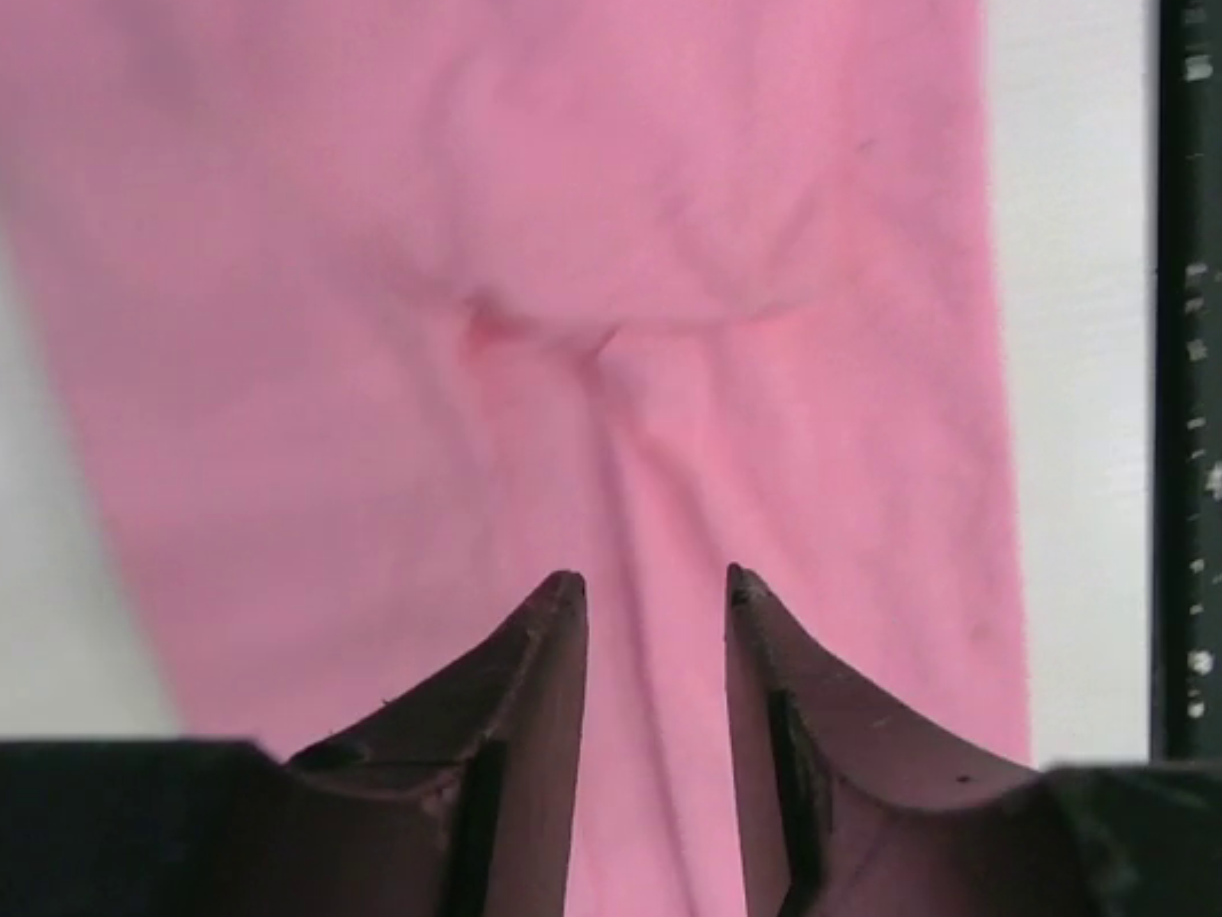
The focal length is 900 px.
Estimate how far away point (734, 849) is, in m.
0.279
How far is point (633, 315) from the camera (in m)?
0.226
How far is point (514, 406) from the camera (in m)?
0.227
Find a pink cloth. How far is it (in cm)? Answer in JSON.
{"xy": [468, 260], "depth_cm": 21.3}
